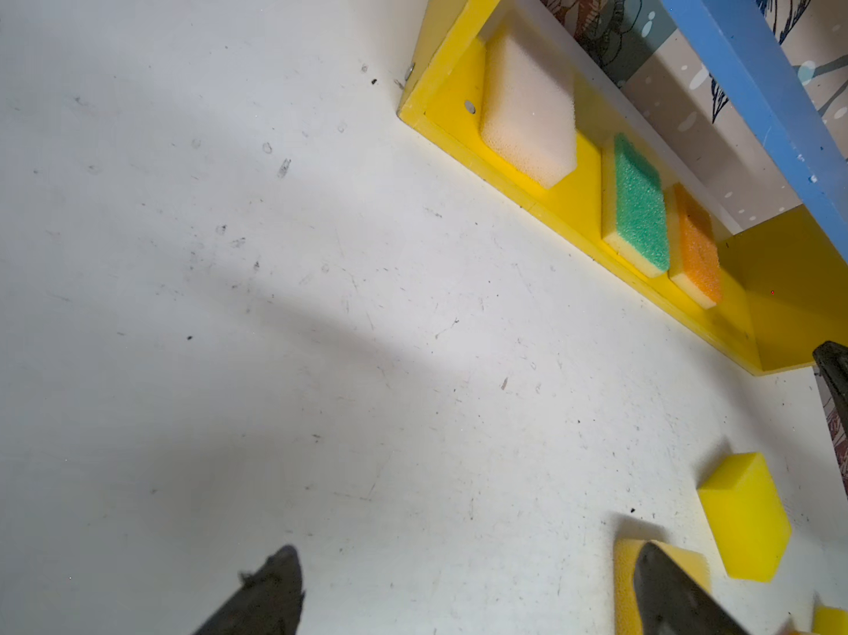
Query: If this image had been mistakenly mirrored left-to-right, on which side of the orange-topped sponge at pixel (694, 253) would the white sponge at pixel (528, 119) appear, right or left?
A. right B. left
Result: A
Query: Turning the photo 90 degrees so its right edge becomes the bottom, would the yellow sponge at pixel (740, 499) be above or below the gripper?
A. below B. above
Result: A
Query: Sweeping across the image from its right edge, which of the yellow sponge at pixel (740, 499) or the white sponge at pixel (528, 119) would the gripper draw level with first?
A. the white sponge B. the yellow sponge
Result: B
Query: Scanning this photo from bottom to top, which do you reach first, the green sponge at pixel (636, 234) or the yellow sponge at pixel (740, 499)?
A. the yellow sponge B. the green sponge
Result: A
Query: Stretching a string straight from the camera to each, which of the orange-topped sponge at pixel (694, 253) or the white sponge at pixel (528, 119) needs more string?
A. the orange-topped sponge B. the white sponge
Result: A
